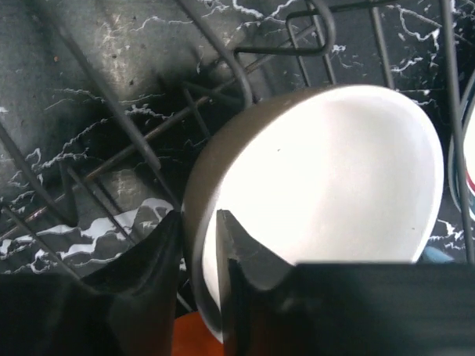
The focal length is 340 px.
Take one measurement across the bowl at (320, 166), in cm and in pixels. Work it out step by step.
True size ~ 10.5 cm
Edge pixels: (184, 244), (438, 141)
Size in pixels = sqrt((438 - 184)**2 + (244 - 141)**2) = 274 px
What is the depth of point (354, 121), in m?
0.15
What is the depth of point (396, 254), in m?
0.16
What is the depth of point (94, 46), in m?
0.15
